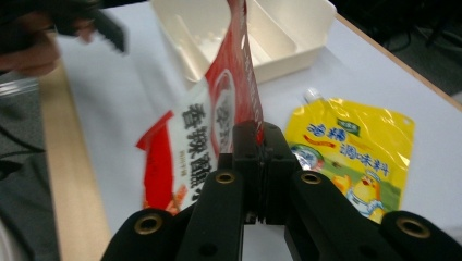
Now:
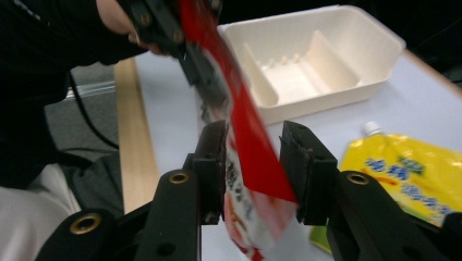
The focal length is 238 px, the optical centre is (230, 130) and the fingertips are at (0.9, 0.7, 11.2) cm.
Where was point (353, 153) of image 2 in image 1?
[295, 121]
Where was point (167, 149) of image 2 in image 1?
[102, 145]
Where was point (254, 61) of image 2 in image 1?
[188, 34]
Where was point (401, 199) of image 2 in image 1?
[339, 160]
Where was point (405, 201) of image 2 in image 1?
[343, 161]
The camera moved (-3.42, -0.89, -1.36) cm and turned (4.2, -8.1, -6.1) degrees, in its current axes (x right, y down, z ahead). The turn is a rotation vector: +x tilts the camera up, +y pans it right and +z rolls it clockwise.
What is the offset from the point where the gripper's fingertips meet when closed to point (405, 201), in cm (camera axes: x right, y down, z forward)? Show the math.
Match in image 1: (343, 161)
Lens distortion: small, but the shift is too small to rely on once the turn is undone
Depth ≈ 26.3 cm
Right of the camera ≈ 19.6 cm
Down from the camera ≈ 8.0 cm
From the fingertips = (right, down, depth) - fingertips = (19.6, 8.0, 26.3) - (0.9, 0.7, 11.2) = (18.7, 7.3, 15.1) cm
Between the fingers? no
